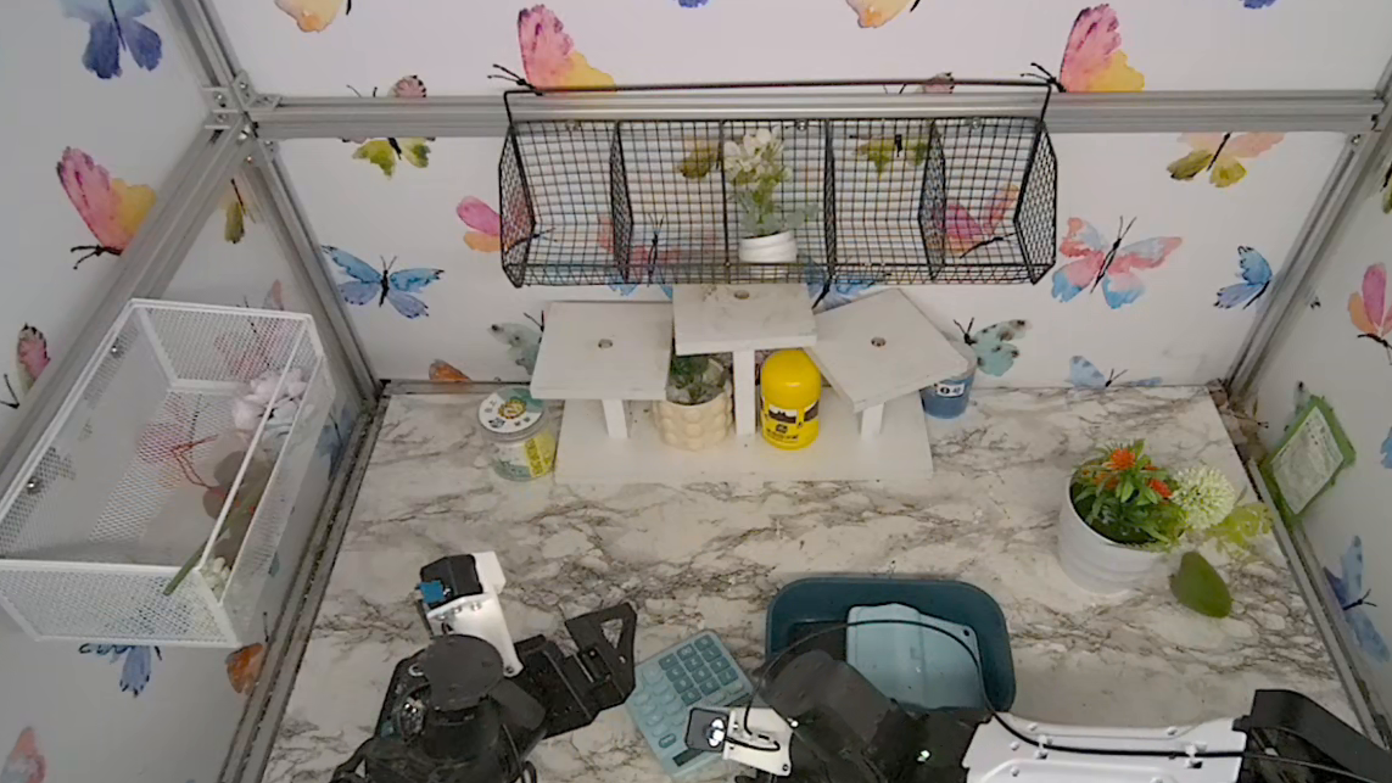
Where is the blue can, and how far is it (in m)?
(948, 400), 1.174 m
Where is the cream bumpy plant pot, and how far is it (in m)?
(698, 401), 1.130 m
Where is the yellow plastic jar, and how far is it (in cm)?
(789, 378), 107.7 cm
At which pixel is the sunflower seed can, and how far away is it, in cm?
(525, 430), 108.0 cm
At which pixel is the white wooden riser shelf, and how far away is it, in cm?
(773, 386), 108.7 cm
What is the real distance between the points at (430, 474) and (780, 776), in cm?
63.5
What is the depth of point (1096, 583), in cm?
102.5
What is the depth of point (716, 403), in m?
1.10
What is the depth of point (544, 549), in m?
1.07
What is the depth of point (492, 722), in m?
0.54
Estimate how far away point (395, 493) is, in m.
1.13
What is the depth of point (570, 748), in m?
0.92
